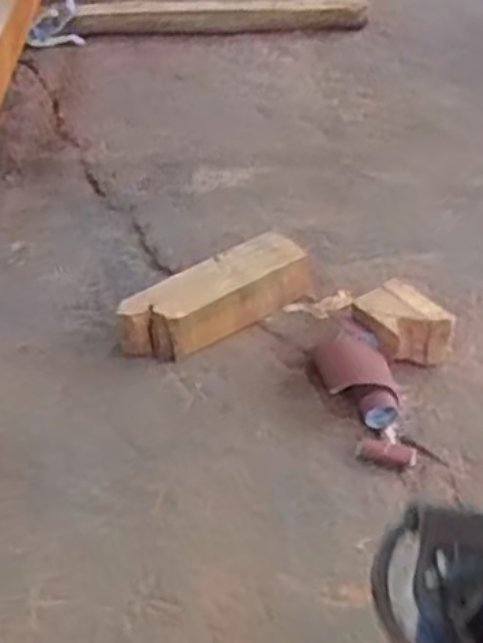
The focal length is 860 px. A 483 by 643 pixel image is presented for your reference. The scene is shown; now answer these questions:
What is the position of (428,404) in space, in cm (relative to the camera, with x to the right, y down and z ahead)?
(36.8, 16.2, 171.9)

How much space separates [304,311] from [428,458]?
470 millimetres

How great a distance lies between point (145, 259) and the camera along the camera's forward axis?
2136 mm

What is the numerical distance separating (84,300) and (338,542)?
0.880 meters

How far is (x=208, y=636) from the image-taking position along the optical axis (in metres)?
1.376

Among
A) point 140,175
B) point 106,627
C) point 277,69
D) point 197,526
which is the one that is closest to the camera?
point 106,627

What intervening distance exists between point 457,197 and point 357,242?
324 mm

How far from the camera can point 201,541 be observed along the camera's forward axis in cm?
150.2

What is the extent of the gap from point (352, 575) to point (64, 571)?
480 mm

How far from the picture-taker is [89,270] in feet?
6.936

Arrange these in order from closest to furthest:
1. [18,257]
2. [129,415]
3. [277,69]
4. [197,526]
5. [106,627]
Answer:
[106,627] < [197,526] < [129,415] < [18,257] < [277,69]

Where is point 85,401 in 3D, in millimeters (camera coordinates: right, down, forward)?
(-321, 164, 1771)

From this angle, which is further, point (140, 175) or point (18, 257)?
point (140, 175)

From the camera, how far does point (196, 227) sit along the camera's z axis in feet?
7.228

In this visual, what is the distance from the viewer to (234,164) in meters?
2.391

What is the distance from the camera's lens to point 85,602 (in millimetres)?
1413

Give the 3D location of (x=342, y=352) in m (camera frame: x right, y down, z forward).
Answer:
(0.209, 0.063, 1.803)

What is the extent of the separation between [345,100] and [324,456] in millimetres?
1393

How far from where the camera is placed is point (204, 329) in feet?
5.971

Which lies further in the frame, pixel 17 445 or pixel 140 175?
pixel 140 175

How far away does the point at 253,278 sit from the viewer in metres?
1.859

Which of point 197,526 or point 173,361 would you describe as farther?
point 173,361

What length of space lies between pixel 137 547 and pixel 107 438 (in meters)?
0.269
